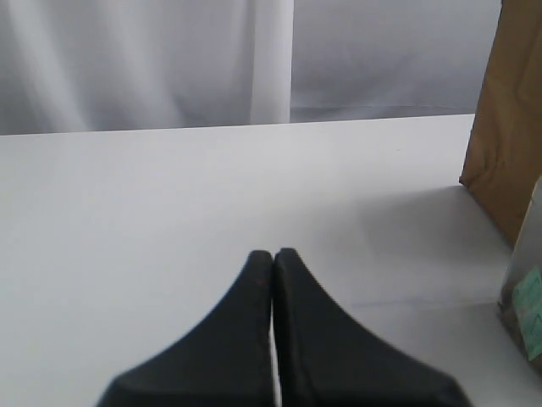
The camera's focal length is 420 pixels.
[request] so is the jar at pixel (527, 297) left of the tool tip or what
[reply] nope
[request] Does the hand have to go higher or lower in its camera image to point at the jar at pixel (527, 297)?
[reply] down
